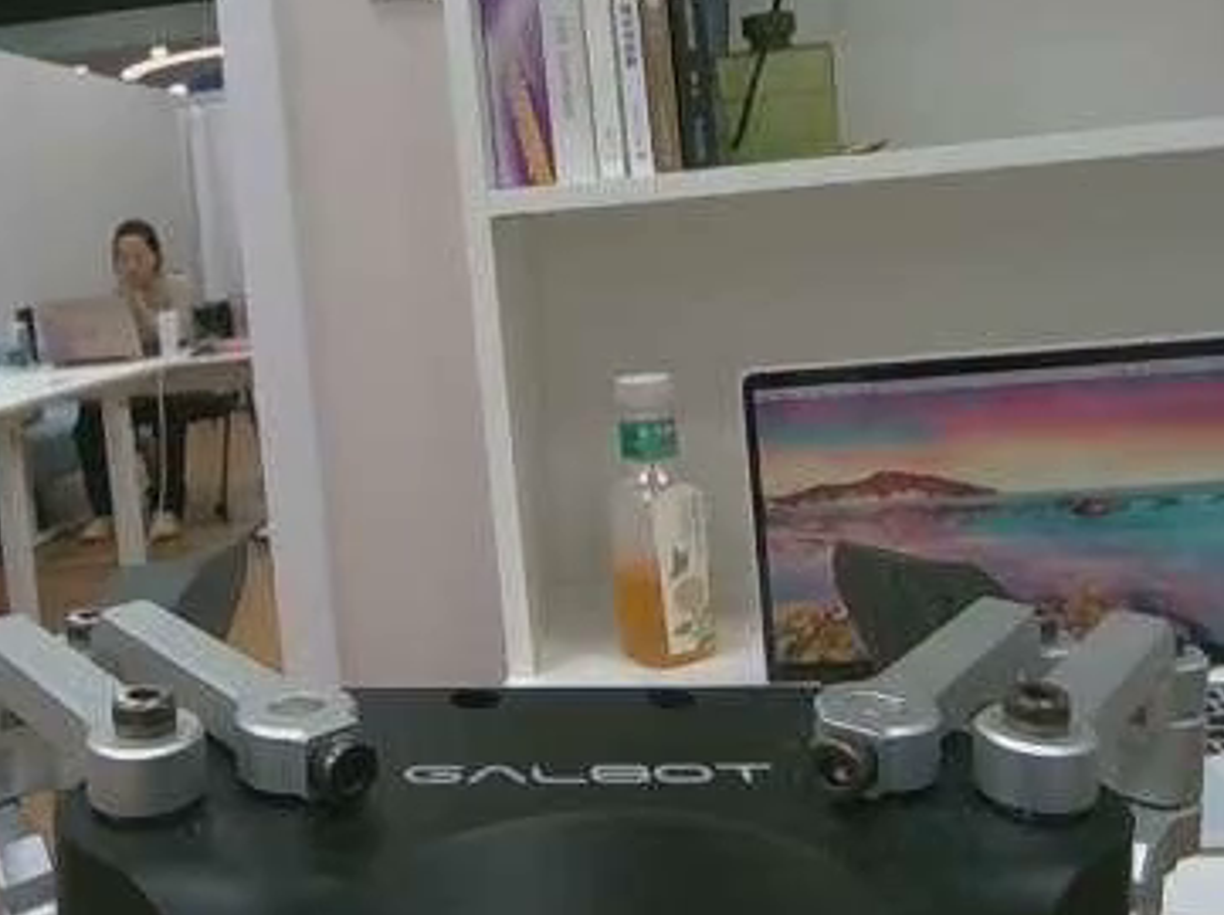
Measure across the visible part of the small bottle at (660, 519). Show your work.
Actual span: about 6.7 cm
Endpoints: (610, 522), (705, 517)
Span in the image = sqrt((705 - 610)^2 + (522 - 517)^2) = 95 px
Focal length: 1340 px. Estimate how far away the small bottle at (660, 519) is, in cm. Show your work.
Distance from the camera = focal length * actual span / span in the image = 1340 * 6.7 / 95 = 94.5 cm
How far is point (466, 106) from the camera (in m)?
0.933
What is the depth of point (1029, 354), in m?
0.804
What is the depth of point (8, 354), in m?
4.659
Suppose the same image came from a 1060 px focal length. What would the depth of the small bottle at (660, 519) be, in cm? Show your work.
Distance from the camera = focal length * actual span / span in the image = 1060 * 6.7 / 95 = 74.8 cm
